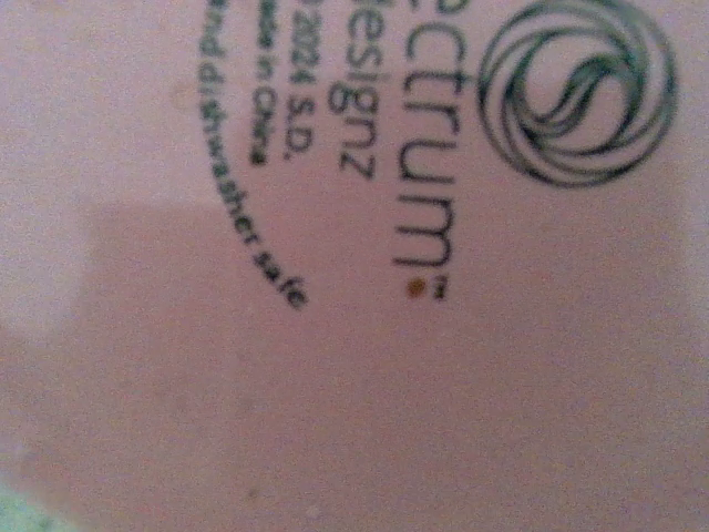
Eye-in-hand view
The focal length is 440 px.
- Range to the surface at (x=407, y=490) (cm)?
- ~5 centimetres
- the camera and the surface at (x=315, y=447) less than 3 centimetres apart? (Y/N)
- N
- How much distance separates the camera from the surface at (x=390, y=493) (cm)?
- ~5 centimetres
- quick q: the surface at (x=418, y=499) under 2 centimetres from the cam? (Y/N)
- N
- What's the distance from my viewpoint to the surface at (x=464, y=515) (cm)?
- ~5 centimetres
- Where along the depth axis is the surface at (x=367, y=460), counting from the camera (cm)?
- ~5 centimetres
